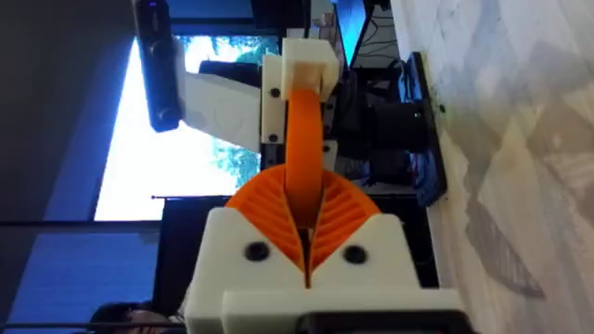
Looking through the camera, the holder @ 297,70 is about 0.20 meters away.
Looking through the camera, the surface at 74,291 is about 2.22 meters away.
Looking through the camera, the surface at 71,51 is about 2.90 meters away.
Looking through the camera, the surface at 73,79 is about 2.80 meters away.
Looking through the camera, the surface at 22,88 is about 2.73 meters away.
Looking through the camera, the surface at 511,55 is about 0.26 meters away.
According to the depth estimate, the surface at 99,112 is 2.72 meters from the camera.
